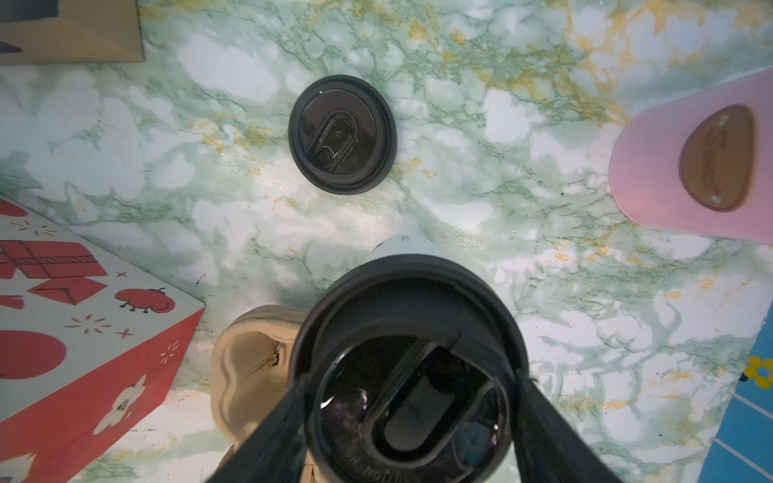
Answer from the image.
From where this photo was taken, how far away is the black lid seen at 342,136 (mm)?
210 millimetres
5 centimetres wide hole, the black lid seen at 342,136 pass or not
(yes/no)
no
